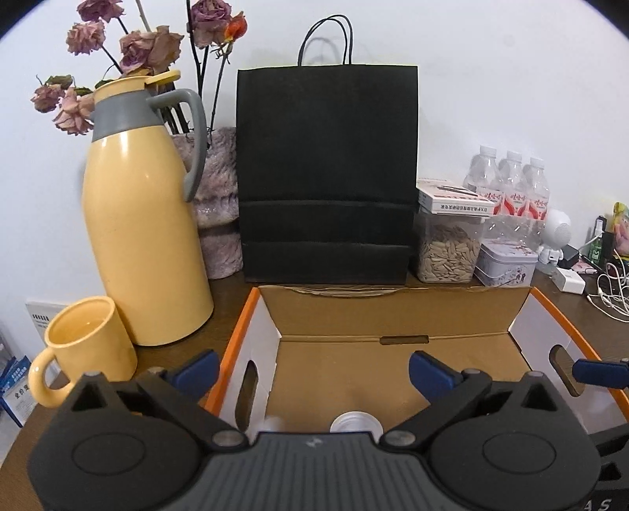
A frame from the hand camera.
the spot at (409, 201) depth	0.379 m
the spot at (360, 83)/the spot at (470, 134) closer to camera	the spot at (360, 83)
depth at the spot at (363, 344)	0.315 m
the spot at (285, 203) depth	0.400 m
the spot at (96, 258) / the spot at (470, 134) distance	0.606 m
